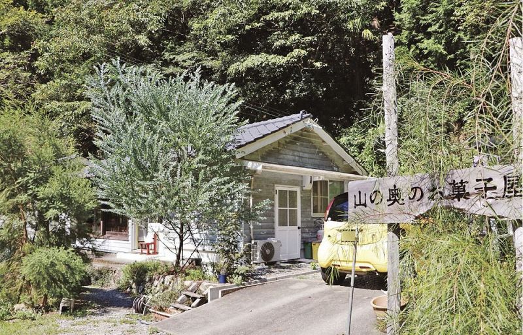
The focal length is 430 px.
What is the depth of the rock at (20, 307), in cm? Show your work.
Edge pixels: (13, 308), (29, 308)
True size ≈ 31.5 cm
Apparent size = 29 - 13 = 16 px
Depth = focal length · true size / apparent size = 430 · 31.5 / 16 = 846.6 cm
